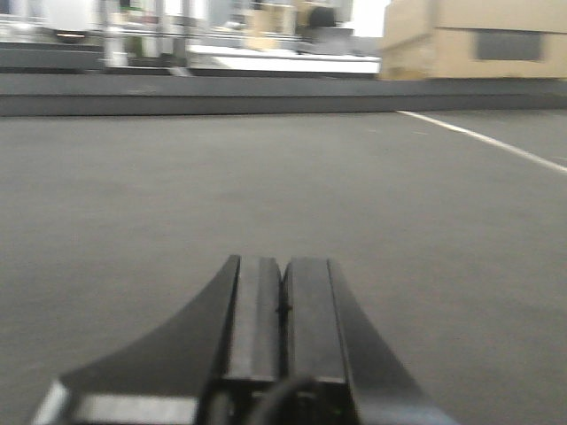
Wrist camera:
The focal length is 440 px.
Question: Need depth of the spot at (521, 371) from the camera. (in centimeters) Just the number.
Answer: 30

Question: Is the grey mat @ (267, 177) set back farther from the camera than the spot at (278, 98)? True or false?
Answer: false

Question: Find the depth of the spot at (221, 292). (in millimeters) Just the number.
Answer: 104

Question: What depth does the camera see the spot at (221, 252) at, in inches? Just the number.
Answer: 17

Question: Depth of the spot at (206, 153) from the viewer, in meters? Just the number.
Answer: 0.73

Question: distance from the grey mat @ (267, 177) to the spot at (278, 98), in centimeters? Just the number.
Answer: 44

